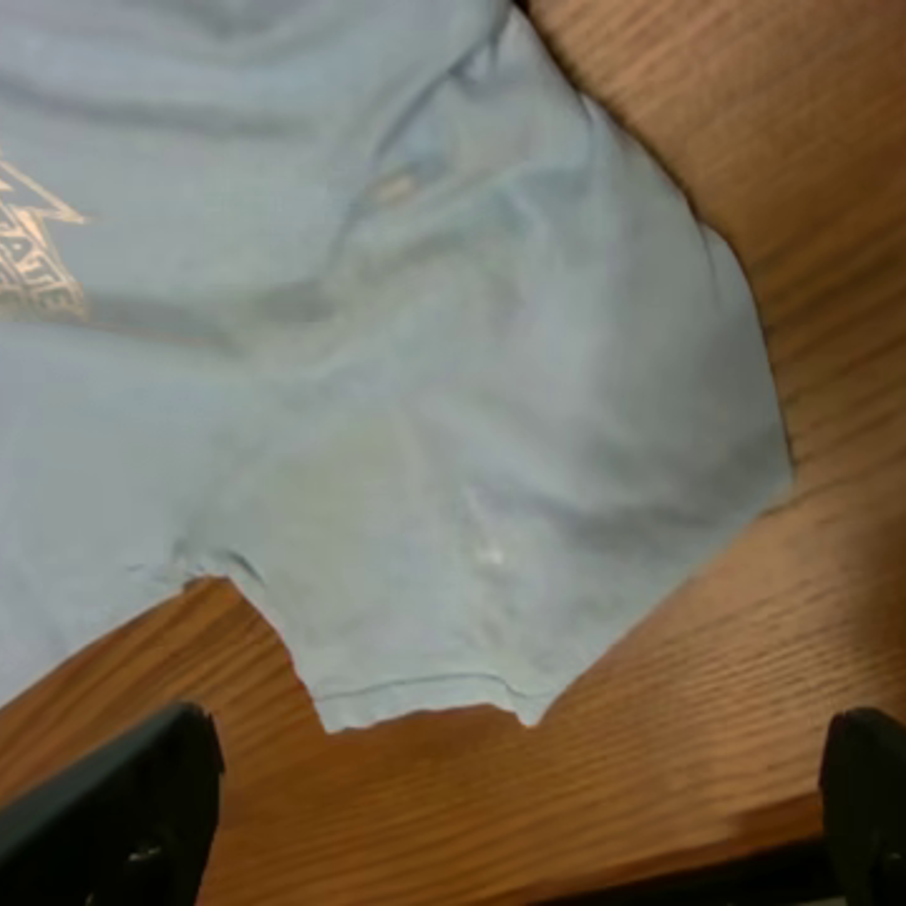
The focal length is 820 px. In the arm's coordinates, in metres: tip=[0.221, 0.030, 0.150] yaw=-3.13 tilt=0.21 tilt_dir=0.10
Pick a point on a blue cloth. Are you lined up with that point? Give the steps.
Blue cloth: at (227, 290)
Going straight down, the gripper lands at: (638, 337)
Offset right in the image ≈ -0.132 m
Offset up in the image ≈ 0.007 m
Image right, in the arm's axes = (cos(yaw), sin(yaw)) = (cos(-3.13), sin(-3.13)) = (-1.000, -0.012)
Image up, in the arm's axes = (-sin(yaw), cos(yaw)) = (0.012, -1.000)
Move = offset right · image right + offset up · image up = -0.132 · (-1.000, -0.012) + 0.007 · (0.012, -1.000) = (0.132, -0.005) m
New position = tip + move = (0.221, 0.030) + (0.132, -0.005) = (0.353, 0.025) m
Distance to move = √(0.132² + (-0.005)²) = 0.132 m
Lined up (within 0.02 m)? 0.132 ≥ 0.02, so no
